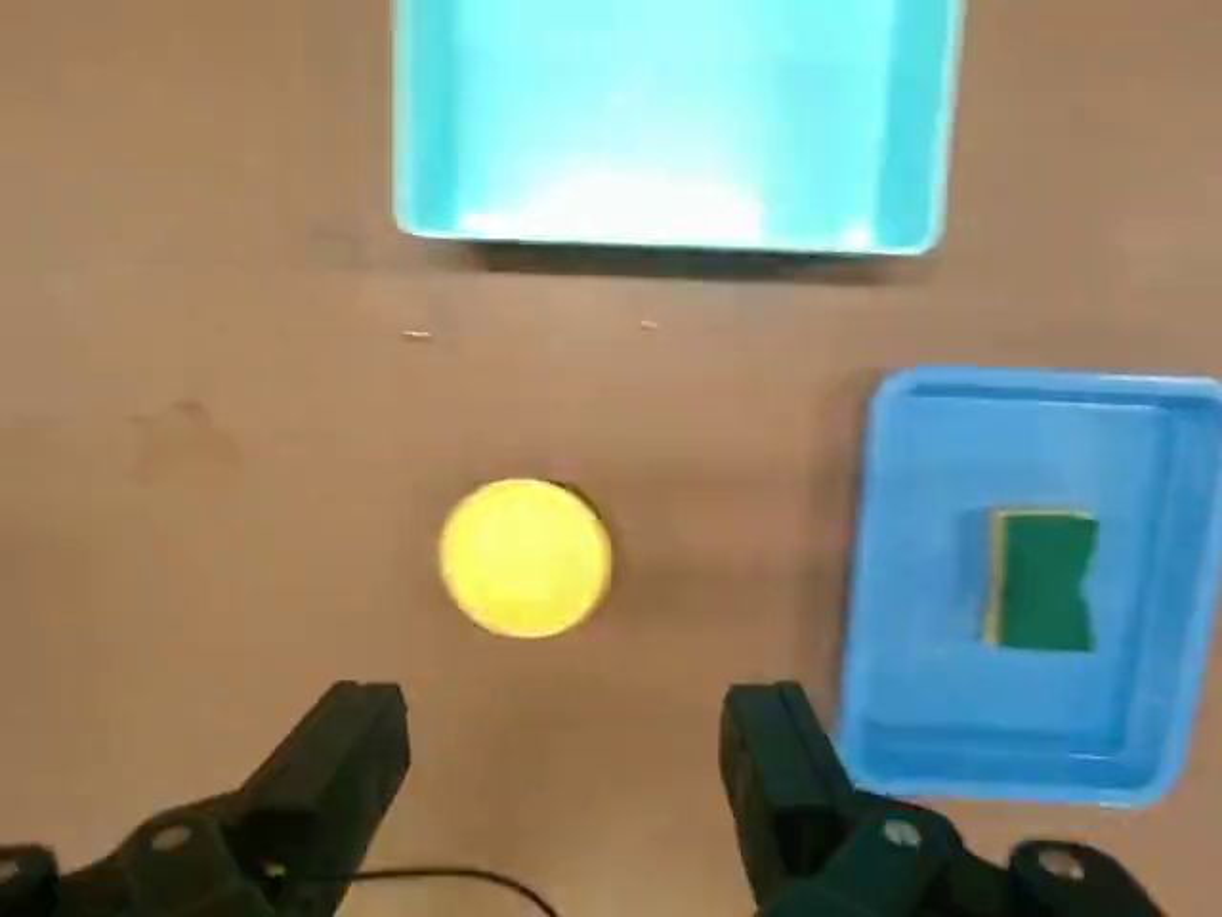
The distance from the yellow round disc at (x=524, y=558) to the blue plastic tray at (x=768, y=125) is three hundred fifty-seven millimetres.
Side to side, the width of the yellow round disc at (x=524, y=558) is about one hundred twenty-six millimetres.
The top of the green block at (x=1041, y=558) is twenty-five millimetres above the table.
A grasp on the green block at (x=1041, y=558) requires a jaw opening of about sixty-four millimetres.
